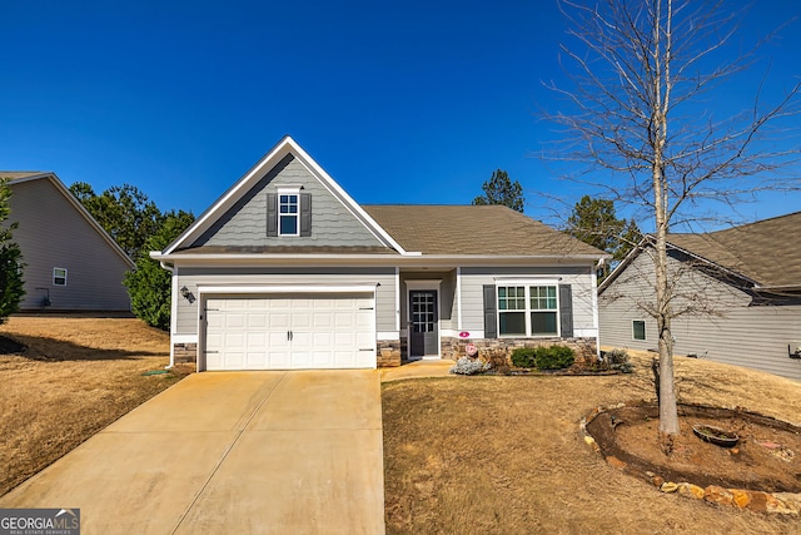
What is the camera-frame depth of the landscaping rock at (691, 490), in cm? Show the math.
Opposite edges: (678, 488), (704, 494)
Real size across the line of sight ~ 31.2 cm
Size in pixels = sqrt((704 - 678)**2 + (494 - 488)**2) = 27 px
Focal length ~ 400 px
Depth = focal length * real size / size in pixels = 400 * 31.2 / 27 = 462.2 cm
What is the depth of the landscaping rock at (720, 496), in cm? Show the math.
Opposite edges: (704, 491), (733, 498)
Real size across the line of sight ~ 33.4 cm
Size in pixels = sqrt((733 - 704)**2 + (498 - 491)**2) = 30 px
Depth = focal length * real size / size in pixels = 400 * 33.4 / 30 = 445.3 cm
